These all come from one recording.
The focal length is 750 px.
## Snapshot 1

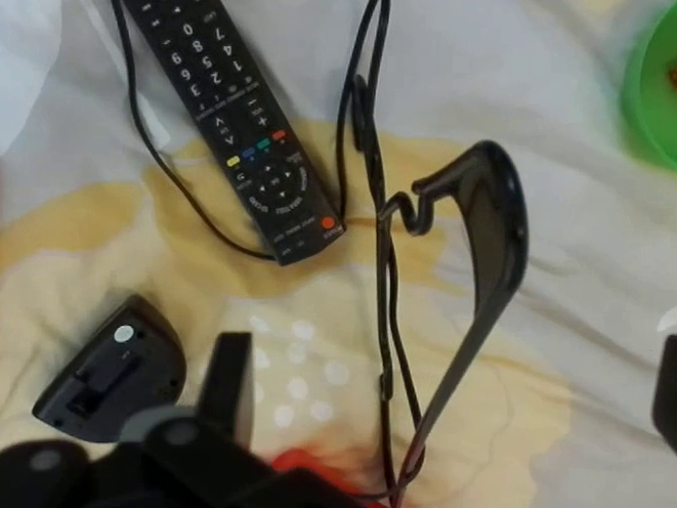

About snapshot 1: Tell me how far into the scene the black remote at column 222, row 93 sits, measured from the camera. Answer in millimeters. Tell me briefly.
About 451 millimeters.
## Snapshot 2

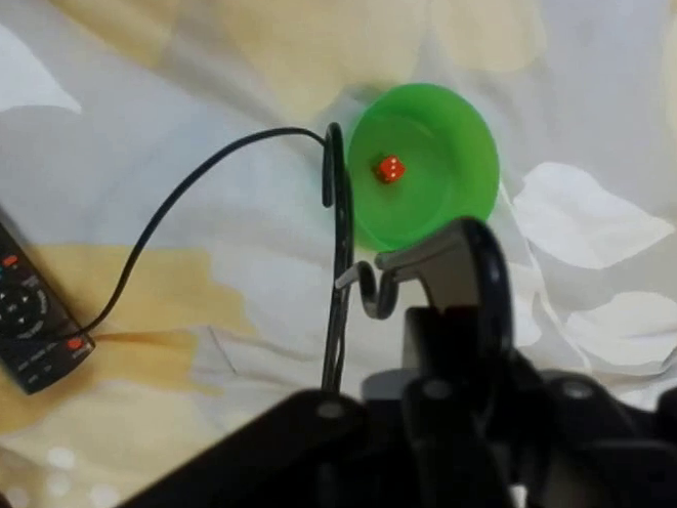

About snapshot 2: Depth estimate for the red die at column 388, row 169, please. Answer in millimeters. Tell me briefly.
About 531 millimeters from the camera.
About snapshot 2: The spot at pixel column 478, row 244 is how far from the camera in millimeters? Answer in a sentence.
It's 153 millimeters away.
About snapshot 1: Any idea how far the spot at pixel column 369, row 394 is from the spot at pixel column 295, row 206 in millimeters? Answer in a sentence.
That's roughly 141 millimeters.
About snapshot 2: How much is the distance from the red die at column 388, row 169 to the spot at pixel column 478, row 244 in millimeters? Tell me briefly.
approx 382 millimeters
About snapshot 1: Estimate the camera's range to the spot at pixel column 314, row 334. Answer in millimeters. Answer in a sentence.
It's roughly 498 millimeters from the lens.
